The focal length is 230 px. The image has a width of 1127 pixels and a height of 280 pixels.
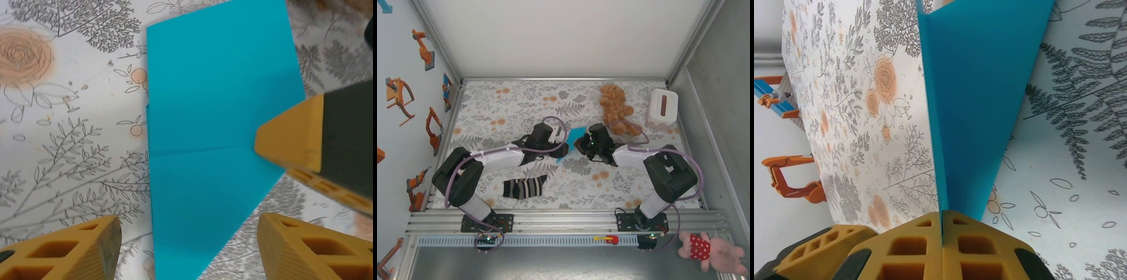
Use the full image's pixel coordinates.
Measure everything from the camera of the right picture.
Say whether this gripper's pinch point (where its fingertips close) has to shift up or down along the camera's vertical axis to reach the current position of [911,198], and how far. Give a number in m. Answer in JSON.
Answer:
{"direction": "down", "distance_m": 0.024}

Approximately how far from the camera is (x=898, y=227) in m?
0.077

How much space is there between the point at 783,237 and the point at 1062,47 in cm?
69.2

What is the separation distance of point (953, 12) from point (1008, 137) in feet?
0.245

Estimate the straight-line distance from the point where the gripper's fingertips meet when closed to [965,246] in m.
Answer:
0.021

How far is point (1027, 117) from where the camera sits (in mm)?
112

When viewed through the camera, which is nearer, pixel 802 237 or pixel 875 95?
pixel 875 95

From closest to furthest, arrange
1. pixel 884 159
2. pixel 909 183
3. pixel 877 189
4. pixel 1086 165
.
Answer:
pixel 1086 165, pixel 909 183, pixel 884 159, pixel 877 189

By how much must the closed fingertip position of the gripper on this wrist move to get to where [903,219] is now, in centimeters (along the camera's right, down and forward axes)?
(-4.2, 5.3, 15.8)

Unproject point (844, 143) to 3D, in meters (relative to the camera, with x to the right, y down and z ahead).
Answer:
(-0.152, 0.006, 0.358)

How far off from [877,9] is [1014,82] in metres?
0.149

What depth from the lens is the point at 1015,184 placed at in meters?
0.126

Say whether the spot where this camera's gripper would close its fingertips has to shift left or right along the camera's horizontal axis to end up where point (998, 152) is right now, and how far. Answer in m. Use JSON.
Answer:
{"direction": "right", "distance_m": 0.031}

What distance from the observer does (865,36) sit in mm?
222

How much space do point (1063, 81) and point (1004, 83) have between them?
0.028 meters

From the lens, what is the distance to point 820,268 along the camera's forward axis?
0.154m

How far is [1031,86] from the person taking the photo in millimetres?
107

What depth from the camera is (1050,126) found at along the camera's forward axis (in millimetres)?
104

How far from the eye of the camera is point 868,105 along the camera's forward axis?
0.836 ft

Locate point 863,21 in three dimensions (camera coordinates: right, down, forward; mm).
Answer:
(-75, -114, 220)

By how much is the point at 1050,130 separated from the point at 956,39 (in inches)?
2.75

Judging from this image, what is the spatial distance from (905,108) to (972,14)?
99 millimetres

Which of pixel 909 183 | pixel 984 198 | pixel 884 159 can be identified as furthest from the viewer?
pixel 884 159

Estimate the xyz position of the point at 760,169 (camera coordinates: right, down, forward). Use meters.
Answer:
(-0.450, 0.075, 0.568)

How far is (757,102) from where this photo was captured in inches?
23.88

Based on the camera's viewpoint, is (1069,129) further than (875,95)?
No
